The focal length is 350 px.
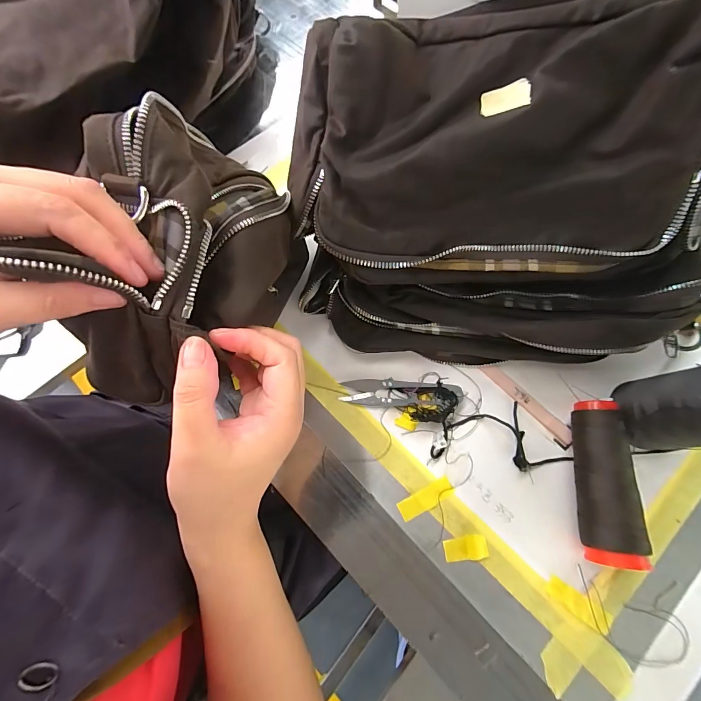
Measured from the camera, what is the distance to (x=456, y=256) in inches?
9.72

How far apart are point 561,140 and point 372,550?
313 millimetres

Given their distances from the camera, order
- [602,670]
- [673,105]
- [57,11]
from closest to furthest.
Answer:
1. [673,105]
2. [602,670]
3. [57,11]

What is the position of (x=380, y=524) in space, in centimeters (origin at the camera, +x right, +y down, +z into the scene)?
(2.4, 14.0, 28.4)

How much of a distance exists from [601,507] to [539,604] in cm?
8.6

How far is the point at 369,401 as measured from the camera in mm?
307

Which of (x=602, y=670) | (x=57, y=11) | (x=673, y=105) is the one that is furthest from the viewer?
(x=57, y=11)

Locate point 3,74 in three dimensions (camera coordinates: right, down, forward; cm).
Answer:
(-24.4, -19.4, 24.9)

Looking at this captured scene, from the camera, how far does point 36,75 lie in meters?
0.25

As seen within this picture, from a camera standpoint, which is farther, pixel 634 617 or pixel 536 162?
pixel 634 617

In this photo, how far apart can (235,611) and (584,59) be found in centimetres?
37.2

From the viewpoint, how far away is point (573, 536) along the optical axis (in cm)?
27.3

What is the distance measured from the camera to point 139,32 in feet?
0.89

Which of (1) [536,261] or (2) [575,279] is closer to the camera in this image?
(1) [536,261]

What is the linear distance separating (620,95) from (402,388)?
234mm

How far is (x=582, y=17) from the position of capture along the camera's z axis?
201 mm

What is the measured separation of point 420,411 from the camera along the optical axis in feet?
0.96

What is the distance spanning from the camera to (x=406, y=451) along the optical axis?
0.30 meters

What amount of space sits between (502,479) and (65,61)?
46.2 cm

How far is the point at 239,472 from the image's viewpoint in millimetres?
179

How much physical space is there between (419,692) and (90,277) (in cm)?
65.3

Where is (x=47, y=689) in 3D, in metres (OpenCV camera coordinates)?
(-0.118, 0.132, 0.138)

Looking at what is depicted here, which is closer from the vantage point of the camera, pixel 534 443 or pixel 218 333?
pixel 218 333
